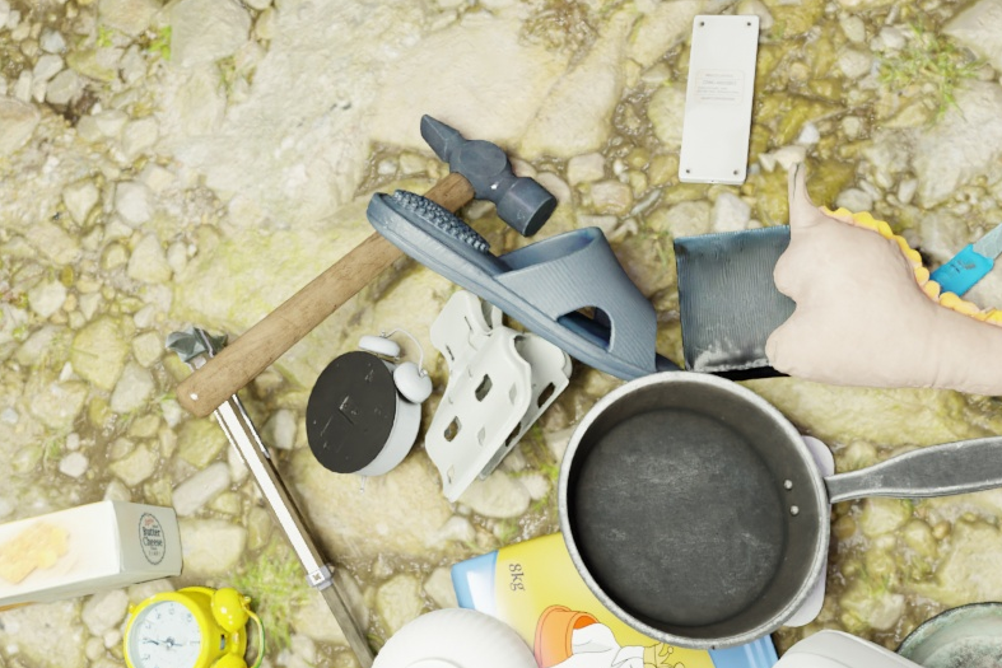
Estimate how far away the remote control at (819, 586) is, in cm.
83.9
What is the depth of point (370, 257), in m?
0.846
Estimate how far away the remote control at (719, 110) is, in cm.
90.9
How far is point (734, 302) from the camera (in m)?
0.858
